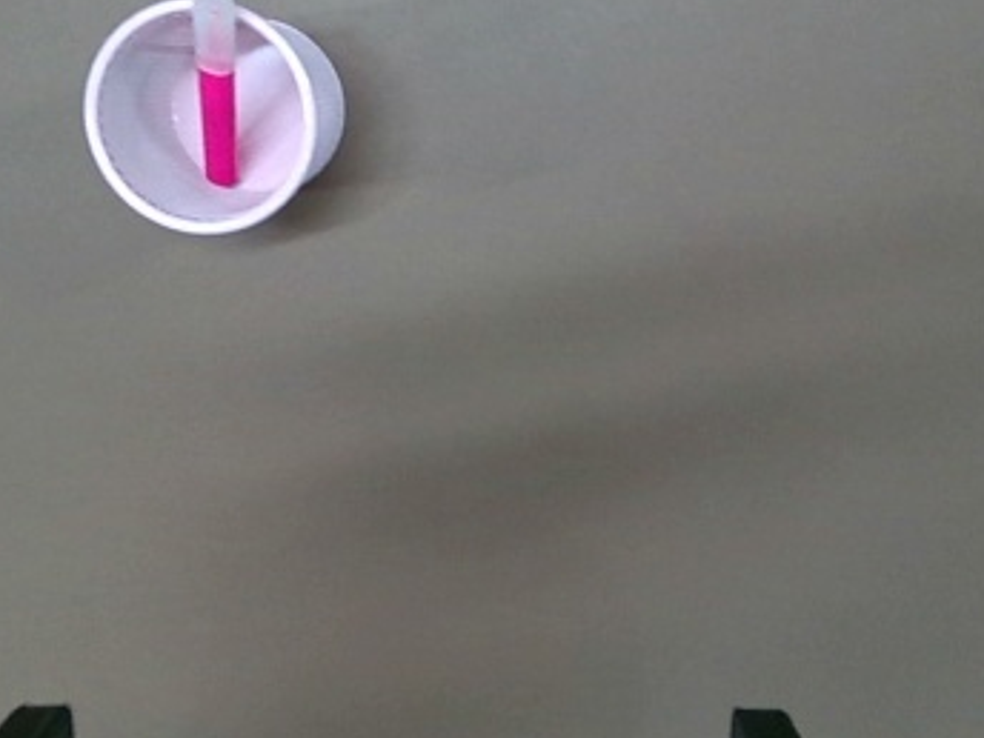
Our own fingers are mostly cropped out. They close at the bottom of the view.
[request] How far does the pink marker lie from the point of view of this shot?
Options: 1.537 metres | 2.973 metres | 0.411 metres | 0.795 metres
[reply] 0.411 metres
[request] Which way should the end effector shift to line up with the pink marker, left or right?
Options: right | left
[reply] left
